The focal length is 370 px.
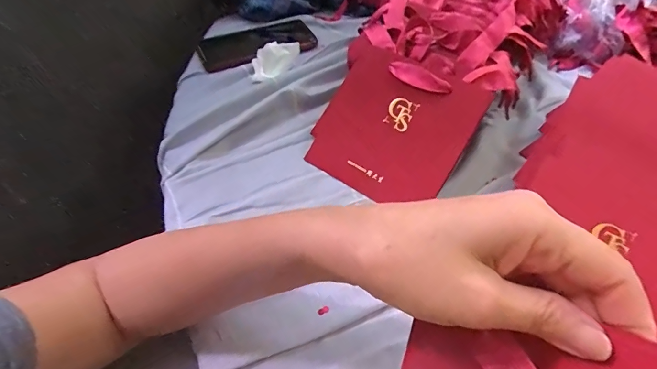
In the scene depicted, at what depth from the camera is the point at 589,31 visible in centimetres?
50.0

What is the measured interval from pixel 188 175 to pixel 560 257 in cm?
34.0

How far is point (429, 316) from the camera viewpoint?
141 mm

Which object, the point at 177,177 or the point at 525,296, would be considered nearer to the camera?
the point at 525,296

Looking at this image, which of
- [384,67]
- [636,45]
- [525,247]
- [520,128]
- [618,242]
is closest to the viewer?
[525,247]

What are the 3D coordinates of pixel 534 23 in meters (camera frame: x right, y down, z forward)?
(0.253, -0.198, 0.458)

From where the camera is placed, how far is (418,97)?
367 millimetres

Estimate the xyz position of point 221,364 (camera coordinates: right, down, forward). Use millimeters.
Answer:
(-78, 131, 272)

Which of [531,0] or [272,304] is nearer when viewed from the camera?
[272,304]

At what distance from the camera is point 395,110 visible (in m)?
0.375

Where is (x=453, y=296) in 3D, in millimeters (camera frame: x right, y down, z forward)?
(46, 41, 138)

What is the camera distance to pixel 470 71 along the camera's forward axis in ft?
1.207

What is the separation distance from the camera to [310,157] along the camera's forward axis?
0.401 m

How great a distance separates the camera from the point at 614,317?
14.4 cm

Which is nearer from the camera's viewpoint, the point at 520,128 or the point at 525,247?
the point at 525,247

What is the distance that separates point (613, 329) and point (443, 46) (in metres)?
0.333

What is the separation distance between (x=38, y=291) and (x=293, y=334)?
17.4 cm

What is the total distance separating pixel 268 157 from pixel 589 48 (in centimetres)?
46.2

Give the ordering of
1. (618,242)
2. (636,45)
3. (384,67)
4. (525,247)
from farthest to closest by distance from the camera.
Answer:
(636,45) → (384,67) → (618,242) → (525,247)

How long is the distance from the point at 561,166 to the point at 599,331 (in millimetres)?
208

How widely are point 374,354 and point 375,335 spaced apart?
0.54 inches

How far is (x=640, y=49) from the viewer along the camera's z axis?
18.99 inches

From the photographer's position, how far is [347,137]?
38.8 cm
